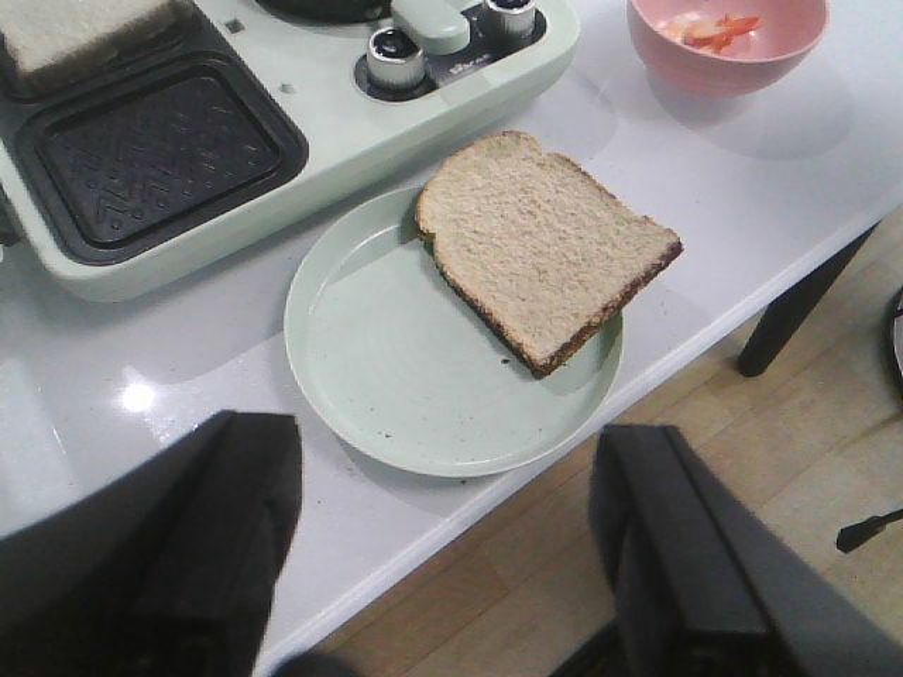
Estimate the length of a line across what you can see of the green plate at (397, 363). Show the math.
Real span ≈ 17.6 cm
Edges: (301, 265), (574, 436)
Span in pixels = √((574 - 301)² + (436 - 265)²) = 322 px
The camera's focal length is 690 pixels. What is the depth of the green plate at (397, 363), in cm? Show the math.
Distance = focal length · real span / span in pixels = 690 · 17.6 / 322 = 37.7 cm
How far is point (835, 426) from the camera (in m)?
1.199
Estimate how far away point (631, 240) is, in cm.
38.9
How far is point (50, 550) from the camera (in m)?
0.073
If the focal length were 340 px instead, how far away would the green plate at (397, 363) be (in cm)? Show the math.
Distance = focal length · real span / span in pixels = 340 · 17.6 / 322 = 18.6 cm
